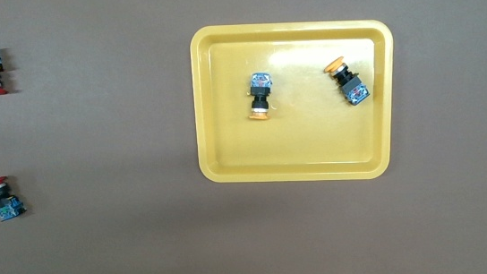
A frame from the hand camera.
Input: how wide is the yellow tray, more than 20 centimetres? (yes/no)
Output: yes
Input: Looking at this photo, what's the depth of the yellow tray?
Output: 62.0 centimetres
